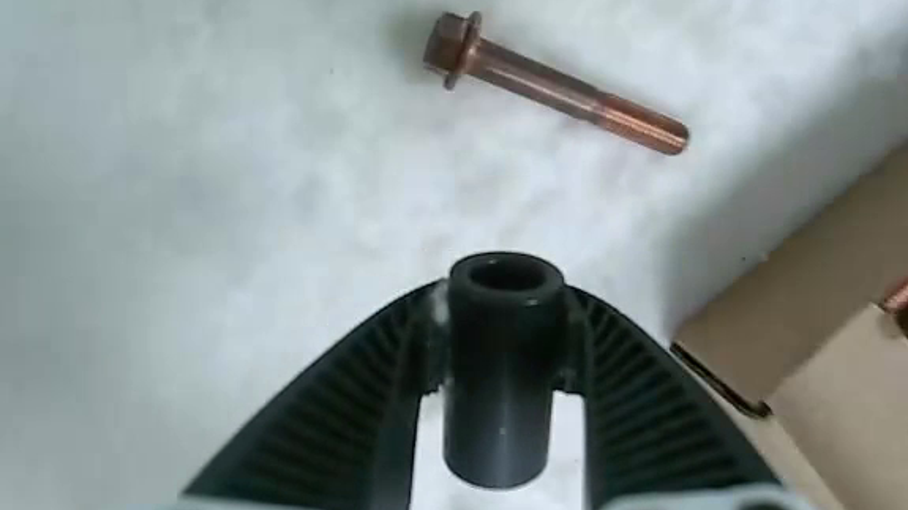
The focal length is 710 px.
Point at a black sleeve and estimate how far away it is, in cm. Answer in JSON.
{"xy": [506, 376], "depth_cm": 12.3}
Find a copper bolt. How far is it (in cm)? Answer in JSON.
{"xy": [555, 97], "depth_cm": 18.2}
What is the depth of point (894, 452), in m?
0.223
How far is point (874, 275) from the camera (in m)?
0.176
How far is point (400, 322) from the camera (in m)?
0.121
